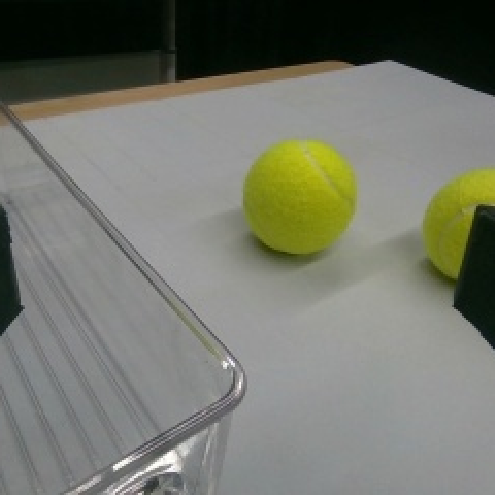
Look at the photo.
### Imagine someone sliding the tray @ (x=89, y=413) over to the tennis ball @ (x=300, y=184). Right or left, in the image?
right

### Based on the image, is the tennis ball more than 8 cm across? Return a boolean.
false

